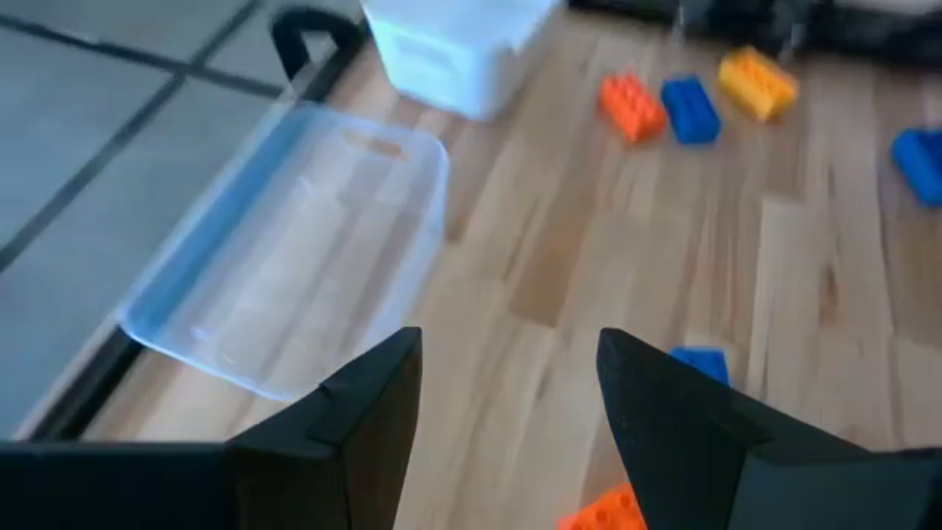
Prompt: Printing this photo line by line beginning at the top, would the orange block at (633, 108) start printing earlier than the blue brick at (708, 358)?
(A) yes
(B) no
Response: A

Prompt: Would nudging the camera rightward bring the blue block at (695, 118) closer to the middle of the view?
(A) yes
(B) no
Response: A

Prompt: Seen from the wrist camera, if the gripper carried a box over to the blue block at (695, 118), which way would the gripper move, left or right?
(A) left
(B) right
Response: B

